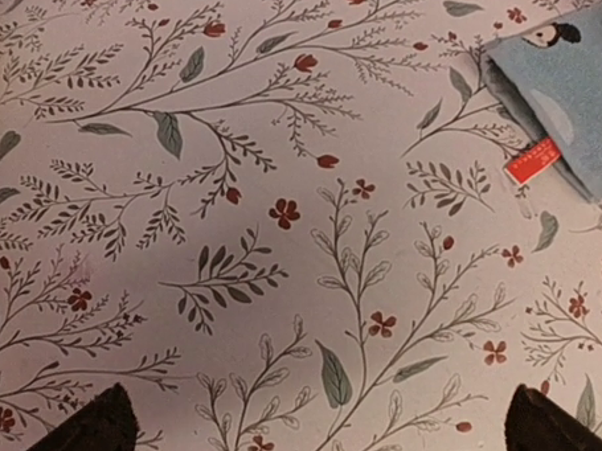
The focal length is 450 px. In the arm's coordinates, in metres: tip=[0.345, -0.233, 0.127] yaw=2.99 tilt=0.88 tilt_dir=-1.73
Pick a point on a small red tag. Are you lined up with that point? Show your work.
Small red tag: pixel (544, 154)
Going straight down, the gripper lands at: (317, 401)
Gap right in the image ≈ 0.141 m
Gap up in the image ≈ 0.137 m
Image right, in the arm's axes = (cos(yaw), sin(yaw)) = (cos(2.99), sin(2.99)) = (-0.989, 0.151)
Image up, in the arm's axes = (-sin(yaw), cos(yaw)) = (-0.151, -0.989)
Move = gap right * image right + gap up * image up = 0.141 * (-0.989, 0.151) + 0.137 * (-0.151, -0.989) = (-0.160, -0.114) m
Target = tip + move = (0.345, -0.233) + (-0.160, -0.114) = (0.185, -0.347) m
Length of the move = sqrt((-0.160)^2 + (-0.114)^2) = 0.196 m
Lined up (within 0.02 m)? 0.196 >= 0.02, so no
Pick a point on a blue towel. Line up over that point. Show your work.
Blue towel: pixel (594, 72)
Going straight down, the gripper lands at: (317, 401)
Gap right in the image ≈ 0.194 m
Gap up in the image ≈ 0.198 m
Image right, in the arm's axes = (cos(yaw), sin(yaw)) = (cos(2.99), sin(2.99)) = (-0.989, 0.151)
Image up, in the arm's axes = (-sin(yaw), cos(yaw)) = (-0.151, -0.989)
Move = gap right * image right + gap up * image up = 0.194 * (-0.989, 0.151) + 0.198 * (-0.151, -0.989) = (-0.222, -0.167) m
Target = tip + move = (0.345, -0.233) + (-0.222, -0.167) = (0.123, -0.400) m
Length of the move = sqrt((-0.222)^2 + (-0.167)^2) = 0.278 m
Lined up already (within 0.02 m)? 0.278 >= 0.02, so no
